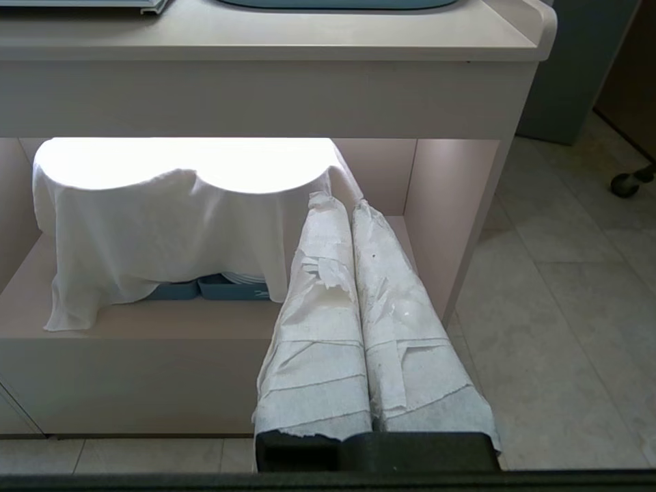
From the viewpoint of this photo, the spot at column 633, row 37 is 207.7 centimetres away.
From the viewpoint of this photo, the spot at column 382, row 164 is 97.3 centimetres away.
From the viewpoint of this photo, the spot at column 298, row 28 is 47.6 centimetres away.
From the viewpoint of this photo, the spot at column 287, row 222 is 70.3 centimetres away.
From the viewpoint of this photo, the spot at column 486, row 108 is 50.4 centimetres away.
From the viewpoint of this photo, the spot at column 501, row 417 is 112.8 centimetres away.
